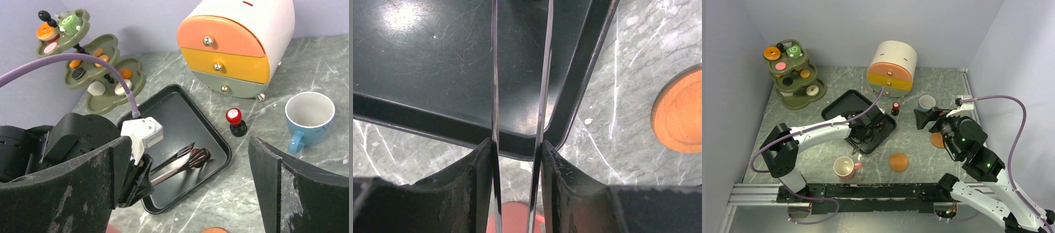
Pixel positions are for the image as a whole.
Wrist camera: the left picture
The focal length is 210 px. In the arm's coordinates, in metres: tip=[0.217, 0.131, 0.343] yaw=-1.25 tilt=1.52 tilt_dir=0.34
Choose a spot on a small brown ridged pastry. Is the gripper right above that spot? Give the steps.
Small brown ridged pastry: at (194, 151)
Spot straight below the gripper: (251, 224)
Gap right in the picture ≈ -0.107 m
Gap up in the picture ≈ 0.161 m
Picture right, in the arm's axes = (cos(yaw), sin(yaw)) = (cos(-1.25), sin(-1.25)) = (0.315, -0.949)
Picture up, in the arm's axes = (-sin(yaw), cos(yaw)) = (0.949, 0.315)
Move = gap right · picture right + gap up · picture up = -0.107 · (0.315, -0.949) + 0.161 · (0.949, 0.315) = (0.119, 0.152) m
New position = tip + move = (0.217, 0.131) + (0.119, 0.152) = (0.336, 0.283) m
Length of the move = √(0.119² + 0.152²) = 0.193 m
Lined up (within 0.02 m)? 0.193 ≥ 0.02, so no
